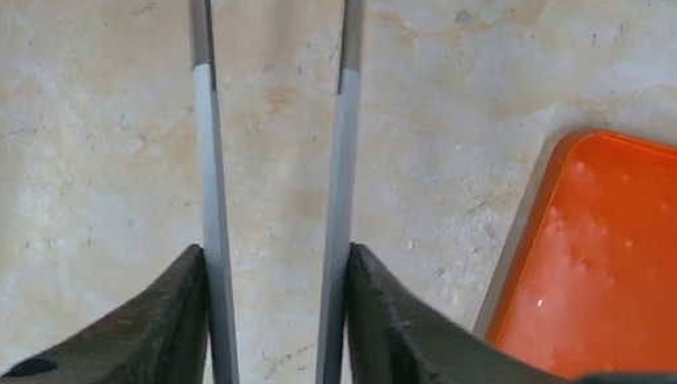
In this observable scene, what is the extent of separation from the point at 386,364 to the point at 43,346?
0.782 feet

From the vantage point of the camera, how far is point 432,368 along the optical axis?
74 mm

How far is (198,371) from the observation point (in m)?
0.112

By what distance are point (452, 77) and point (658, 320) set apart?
0.140 metres

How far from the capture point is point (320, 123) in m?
0.251

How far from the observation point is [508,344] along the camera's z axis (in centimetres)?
26.1

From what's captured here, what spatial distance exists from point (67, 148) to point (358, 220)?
5.42 inches

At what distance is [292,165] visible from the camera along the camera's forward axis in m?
0.253

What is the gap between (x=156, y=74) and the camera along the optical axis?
248 mm

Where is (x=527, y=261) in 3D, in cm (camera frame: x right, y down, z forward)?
(8.2, 3.0, 25.6)

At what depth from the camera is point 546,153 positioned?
0.252 meters

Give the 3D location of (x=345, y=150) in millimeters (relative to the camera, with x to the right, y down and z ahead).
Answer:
(2, -19, 251)

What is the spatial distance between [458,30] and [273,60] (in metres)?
0.081

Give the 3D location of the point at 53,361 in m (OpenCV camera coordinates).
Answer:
(-0.038, 0.023, 0.074)

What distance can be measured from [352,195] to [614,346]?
13.4cm

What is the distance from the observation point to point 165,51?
24.7 cm

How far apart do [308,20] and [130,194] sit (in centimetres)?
11.3

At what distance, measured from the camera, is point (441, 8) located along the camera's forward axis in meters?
0.245
